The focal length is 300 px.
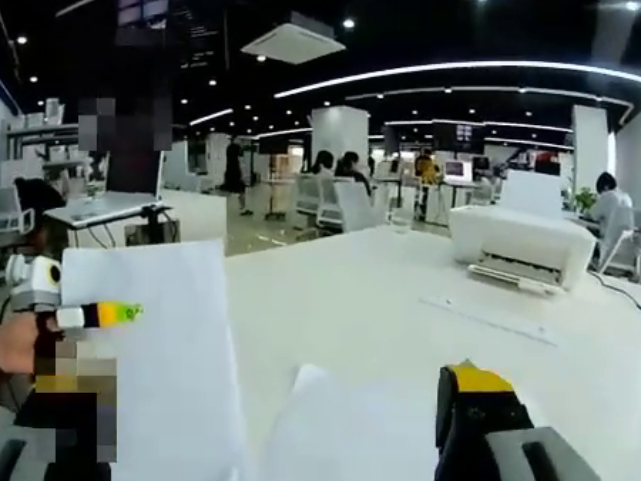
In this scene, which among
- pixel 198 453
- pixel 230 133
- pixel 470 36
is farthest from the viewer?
pixel 230 133

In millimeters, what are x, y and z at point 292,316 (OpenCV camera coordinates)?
(-42, 121, 465)

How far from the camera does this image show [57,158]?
3.042 meters

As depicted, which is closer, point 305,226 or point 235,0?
point 235,0

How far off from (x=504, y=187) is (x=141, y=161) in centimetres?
114.1

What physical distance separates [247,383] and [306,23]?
3.383 meters

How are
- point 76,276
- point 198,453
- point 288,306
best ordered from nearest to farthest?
1. point 198,453
2. point 76,276
3. point 288,306

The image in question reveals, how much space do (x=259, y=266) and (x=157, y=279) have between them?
0.395m

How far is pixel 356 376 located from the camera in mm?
327

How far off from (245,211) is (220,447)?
5.435m

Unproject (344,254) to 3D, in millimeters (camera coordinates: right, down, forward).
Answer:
(65, 37, 827)

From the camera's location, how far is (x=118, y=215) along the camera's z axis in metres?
0.586

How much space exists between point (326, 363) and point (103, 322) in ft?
0.869

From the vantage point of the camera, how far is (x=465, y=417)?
7.1 centimetres

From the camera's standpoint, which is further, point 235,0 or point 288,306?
point 235,0

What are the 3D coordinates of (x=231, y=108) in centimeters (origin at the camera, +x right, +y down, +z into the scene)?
(-153.2, -237.2, 482.7)

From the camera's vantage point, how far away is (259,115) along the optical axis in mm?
5083

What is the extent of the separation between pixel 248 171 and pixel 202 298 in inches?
208.97

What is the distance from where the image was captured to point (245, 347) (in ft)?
1.218

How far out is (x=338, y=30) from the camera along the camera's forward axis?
2942 millimetres

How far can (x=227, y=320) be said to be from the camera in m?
0.304

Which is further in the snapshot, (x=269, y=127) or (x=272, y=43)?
(x=269, y=127)

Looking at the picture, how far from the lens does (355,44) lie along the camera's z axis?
3.481 m
